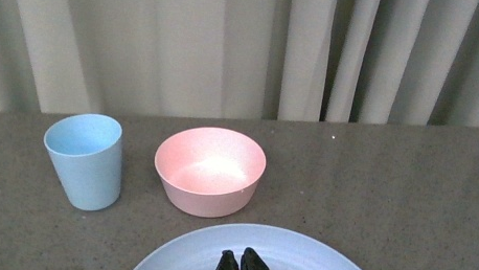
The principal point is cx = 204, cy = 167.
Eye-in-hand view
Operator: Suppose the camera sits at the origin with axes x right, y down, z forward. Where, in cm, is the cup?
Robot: (-13.3, -2.6, 46.0)
